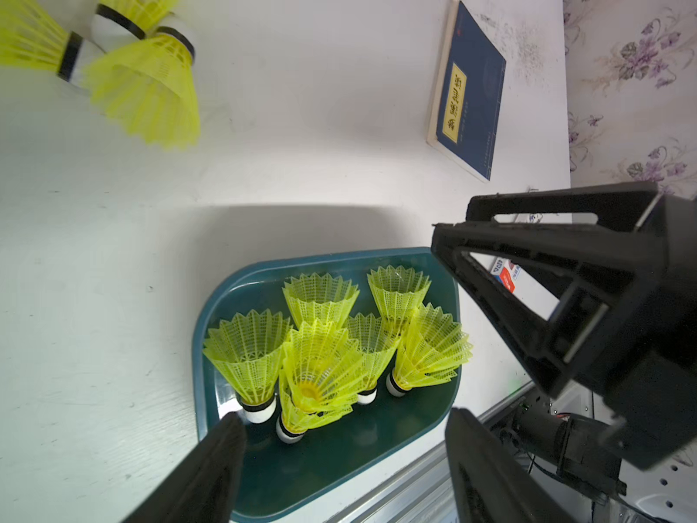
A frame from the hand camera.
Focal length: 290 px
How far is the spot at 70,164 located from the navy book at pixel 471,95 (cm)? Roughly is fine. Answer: about 43 cm
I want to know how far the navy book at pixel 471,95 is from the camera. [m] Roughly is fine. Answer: about 0.39 m
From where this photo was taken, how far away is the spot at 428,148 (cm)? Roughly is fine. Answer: about 36 cm
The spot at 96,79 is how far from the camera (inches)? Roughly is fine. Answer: about 7 in
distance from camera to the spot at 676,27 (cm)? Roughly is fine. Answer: about 50 cm
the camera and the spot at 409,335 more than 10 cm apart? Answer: yep
